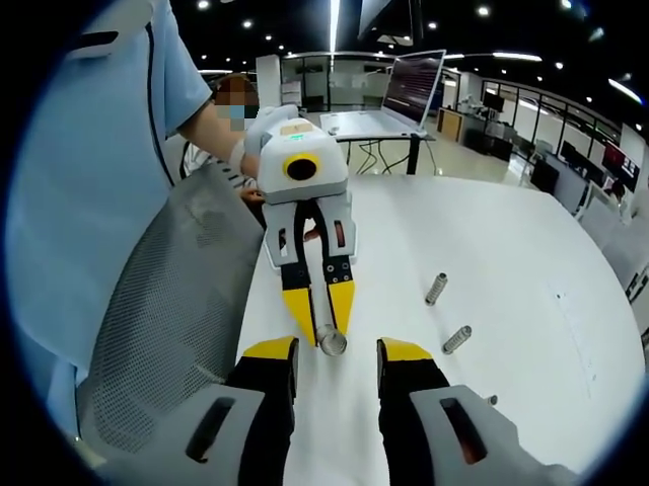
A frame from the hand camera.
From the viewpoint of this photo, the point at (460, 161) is 297.6 centimetres away.
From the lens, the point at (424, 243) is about 37.2 centimetres away.
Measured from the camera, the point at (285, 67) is 414.1 centimetres away.
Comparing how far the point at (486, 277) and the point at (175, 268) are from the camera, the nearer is the point at (175, 268).
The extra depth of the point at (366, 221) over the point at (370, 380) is 21.8 centimetres.
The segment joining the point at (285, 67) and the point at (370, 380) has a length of 647.6 centimetres.
